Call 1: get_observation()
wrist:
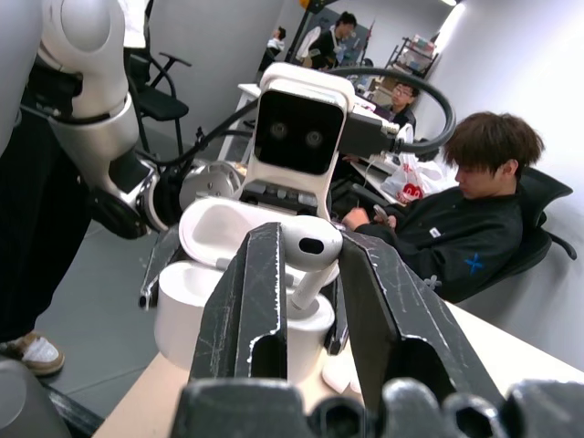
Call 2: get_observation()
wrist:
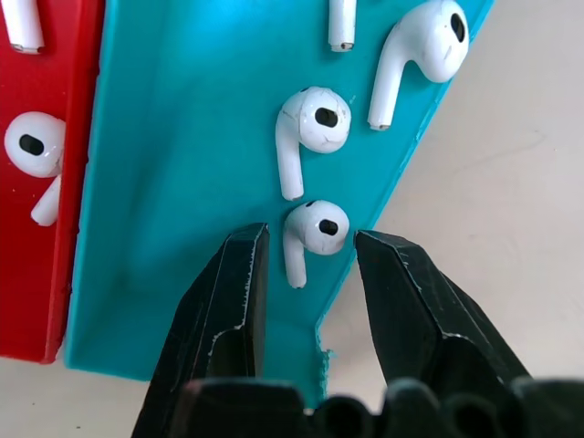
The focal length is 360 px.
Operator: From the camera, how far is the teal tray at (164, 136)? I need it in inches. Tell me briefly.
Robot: The teal tray at (164, 136) sits about 3.7 inches away.
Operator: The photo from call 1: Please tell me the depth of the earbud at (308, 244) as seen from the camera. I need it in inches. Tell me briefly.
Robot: Estimated at 3.8 inches.
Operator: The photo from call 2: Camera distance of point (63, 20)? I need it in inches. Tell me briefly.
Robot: The depth is 3.1 inches.
